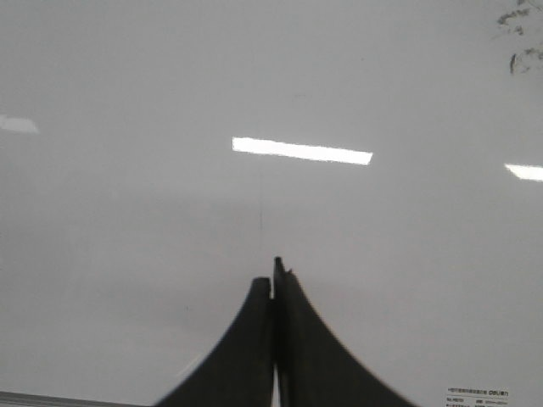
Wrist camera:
the spot at pixel <110, 77> depth from viewpoint: 313 mm
dist the spot at pixel <110, 77> to the spot at pixel <191, 317>: 191 mm
sensor-to-spot at pixel <176, 380> distance: 321 mm
estimated depth of the spot at pixel <120, 37>: 313 mm
the spot at pixel <38, 283> distance from lens: 320 mm
measured depth of the spot at pixel <191, 317>: 322 mm
estimated depth of the spot at pixel <409, 323>: 319 mm
viewer distance to the spot at pixel <383, 14>: 312 mm
